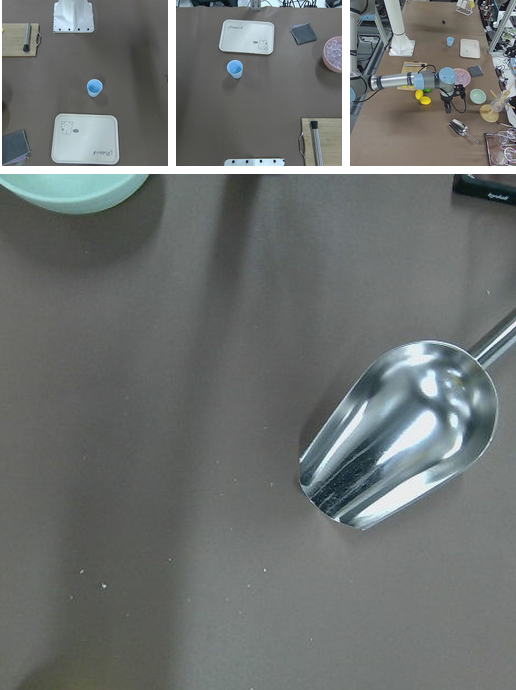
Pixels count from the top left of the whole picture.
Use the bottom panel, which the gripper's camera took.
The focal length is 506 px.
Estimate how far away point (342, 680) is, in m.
0.371
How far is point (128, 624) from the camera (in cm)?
36.8
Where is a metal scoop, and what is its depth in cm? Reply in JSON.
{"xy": [405, 432], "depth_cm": 35.2}
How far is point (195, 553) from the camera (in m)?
0.373
